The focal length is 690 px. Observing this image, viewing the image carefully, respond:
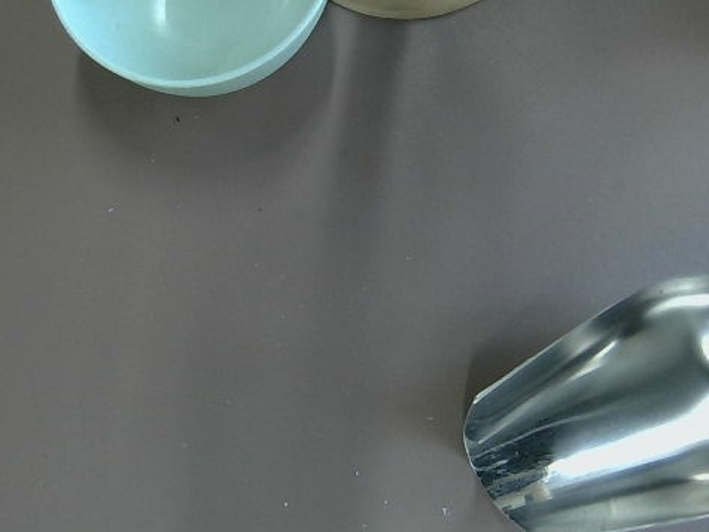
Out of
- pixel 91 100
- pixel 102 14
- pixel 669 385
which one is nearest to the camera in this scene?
pixel 669 385

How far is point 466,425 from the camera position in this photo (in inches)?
12.61

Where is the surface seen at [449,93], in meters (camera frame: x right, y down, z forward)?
(0.047, -0.086, 0.350)

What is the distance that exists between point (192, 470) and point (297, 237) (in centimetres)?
12.6

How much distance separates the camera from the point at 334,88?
1.158 ft

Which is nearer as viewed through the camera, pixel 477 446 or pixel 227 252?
pixel 477 446

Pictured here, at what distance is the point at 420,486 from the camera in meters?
0.328

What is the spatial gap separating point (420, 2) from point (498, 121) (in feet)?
0.232

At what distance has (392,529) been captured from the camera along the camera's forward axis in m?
0.326

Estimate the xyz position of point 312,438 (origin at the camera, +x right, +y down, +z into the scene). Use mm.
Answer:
(-21, 84, 332)

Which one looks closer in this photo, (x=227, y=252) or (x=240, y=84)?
(x=240, y=84)

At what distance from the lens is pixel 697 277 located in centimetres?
30.6

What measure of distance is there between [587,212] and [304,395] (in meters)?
0.163

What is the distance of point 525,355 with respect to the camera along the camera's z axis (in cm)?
33.3

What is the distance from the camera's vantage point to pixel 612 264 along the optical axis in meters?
0.336

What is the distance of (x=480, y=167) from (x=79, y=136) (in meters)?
0.208

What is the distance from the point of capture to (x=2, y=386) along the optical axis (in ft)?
1.122

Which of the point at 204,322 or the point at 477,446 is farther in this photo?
the point at 204,322

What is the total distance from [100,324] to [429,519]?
7.43 inches

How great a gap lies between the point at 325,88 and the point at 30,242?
17.3 centimetres

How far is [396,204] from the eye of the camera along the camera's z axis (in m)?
0.344

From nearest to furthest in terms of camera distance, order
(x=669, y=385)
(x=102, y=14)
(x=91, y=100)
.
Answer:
(x=669, y=385), (x=102, y=14), (x=91, y=100)

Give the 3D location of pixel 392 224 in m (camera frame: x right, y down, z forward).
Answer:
(0.019, -0.021, 0.343)
